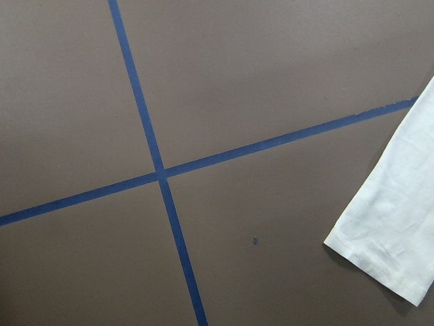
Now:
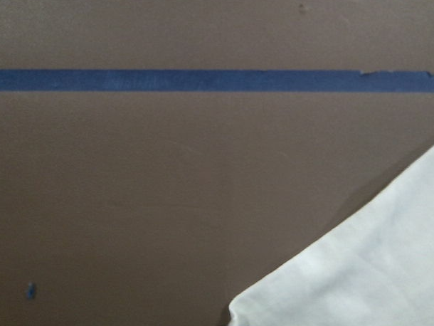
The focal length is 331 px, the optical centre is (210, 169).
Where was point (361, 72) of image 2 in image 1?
[356, 114]
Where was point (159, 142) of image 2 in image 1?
[288, 164]
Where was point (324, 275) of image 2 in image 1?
[371, 197]
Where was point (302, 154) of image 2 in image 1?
[345, 151]
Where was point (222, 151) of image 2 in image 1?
[314, 160]
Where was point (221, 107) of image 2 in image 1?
[308, 143]
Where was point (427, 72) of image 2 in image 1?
[381, 107]
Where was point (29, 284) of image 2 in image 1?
[254, 237]
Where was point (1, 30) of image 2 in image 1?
[213, 139]
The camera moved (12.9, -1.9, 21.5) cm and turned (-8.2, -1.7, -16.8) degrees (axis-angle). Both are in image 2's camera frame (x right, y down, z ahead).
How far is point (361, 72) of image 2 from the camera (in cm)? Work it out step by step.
In image 1: (356, 114)
Lens distortion: small
Without the rotation = (356, 114) rotated by (8.2, 1.7, 16.8) degrees = (389, 112)
Parallax in y = 112 - 72 = 40 px
Pixels from centre = 112 - 169 = -57 px
Depth = (focal length × move down - pixels from centre × move ahead) / parallax = (331 × (-1.9) - (-57) × 21.5) / 40 = (-628.9 - (-1225.5)) / 40 = 596.6 / 40 = 14.9 cm
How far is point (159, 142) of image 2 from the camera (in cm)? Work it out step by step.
In image 1: (288, 164)
Lens distortion: small
Without the rotation = (288, 164) rotated by (8.2, 1.7, 16.8) degrees = (304, 141)
Parallax in x = 304 - 159 = 145 px
Pixels from centre = 304 - 210 = 94 px
Depth = (focal length × move right - pixels from centre × move ahead) / parallax = (331 × 12.9 - 94 × 21.5) / 145 = (4269.9 - 2021) / 145 = 2248.9 / 145 = 15.5 cm
